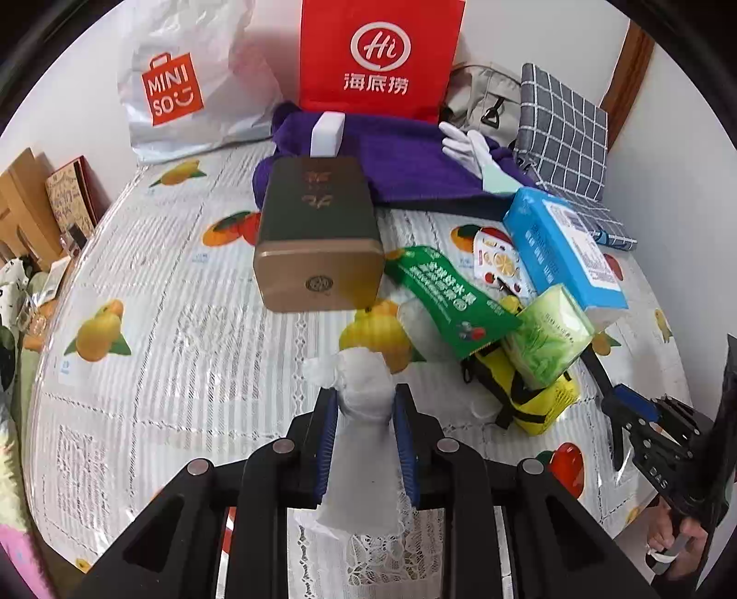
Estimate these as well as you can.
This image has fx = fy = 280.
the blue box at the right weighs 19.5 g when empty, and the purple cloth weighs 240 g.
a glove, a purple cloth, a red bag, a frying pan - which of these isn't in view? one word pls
pan
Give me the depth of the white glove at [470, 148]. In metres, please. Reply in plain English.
The camera is 0.321 meters from the white glove at [470, 148].
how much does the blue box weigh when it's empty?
the blue box weighs 19.5 g when empty.
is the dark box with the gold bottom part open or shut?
it's shut
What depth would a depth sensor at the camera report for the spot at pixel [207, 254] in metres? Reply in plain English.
Depth: 0.223 meters.
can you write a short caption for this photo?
a gripper holds a crumpled white tissue over a cluttered table with a fruit-print cover.
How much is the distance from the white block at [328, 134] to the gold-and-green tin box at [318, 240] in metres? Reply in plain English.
It comes to 0.196 meters.
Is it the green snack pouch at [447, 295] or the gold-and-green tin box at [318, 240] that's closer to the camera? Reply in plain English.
The gold-and-green tin box is closest.
